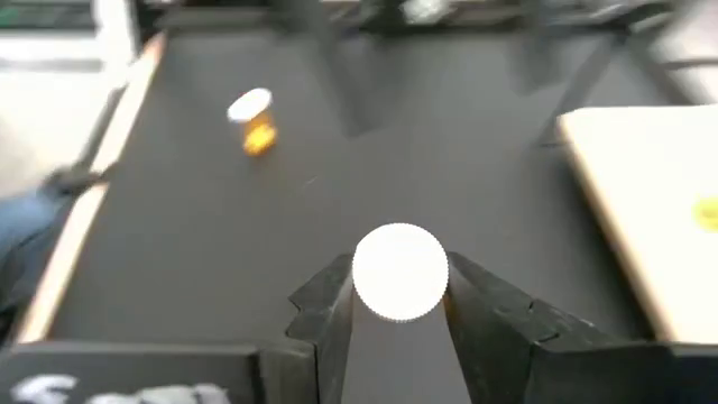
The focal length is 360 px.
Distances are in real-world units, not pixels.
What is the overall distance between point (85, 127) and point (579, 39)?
0.675 metres

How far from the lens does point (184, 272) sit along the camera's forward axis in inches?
13.01

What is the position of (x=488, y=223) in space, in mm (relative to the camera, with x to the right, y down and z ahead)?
(128, 20, 365)

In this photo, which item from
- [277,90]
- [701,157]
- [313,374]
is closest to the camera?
[313,374]

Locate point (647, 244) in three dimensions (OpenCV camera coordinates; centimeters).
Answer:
(24.3, 3.4, 30.5)

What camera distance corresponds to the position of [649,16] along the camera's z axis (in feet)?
1.764

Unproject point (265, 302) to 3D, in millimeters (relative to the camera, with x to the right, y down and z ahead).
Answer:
(-84, 86, 318)

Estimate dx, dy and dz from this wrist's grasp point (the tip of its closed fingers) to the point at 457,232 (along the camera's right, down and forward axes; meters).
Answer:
(0.084, 0.010, 0.250)

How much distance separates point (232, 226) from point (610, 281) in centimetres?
36.4

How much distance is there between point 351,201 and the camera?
0.376 m

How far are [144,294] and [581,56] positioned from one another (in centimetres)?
61.6

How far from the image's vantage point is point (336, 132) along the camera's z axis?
1.394 feet

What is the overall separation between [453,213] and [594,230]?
142 millimetres

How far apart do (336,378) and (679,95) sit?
606 millimetres

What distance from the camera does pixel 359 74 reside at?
480 mm

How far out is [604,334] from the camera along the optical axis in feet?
0.199

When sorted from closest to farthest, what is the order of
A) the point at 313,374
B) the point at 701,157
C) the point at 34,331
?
1. the point at 313,374
2. the point at 34,331
3. the point at 701,157

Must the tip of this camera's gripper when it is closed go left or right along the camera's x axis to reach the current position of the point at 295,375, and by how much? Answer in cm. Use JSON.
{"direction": "left", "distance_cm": 1.9}

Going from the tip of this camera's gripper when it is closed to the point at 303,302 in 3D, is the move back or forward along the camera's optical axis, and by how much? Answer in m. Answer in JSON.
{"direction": "back", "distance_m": 0.037}

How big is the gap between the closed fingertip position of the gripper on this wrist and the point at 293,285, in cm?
23.6

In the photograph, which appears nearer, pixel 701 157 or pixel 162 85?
pixel 701 157

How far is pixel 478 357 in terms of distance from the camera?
0.078 m

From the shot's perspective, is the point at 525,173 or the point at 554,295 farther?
the point at 525,173

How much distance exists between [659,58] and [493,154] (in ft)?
1.046

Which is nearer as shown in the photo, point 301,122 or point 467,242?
point 467,242

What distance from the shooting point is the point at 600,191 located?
34.4 cm

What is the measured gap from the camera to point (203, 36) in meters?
0.515
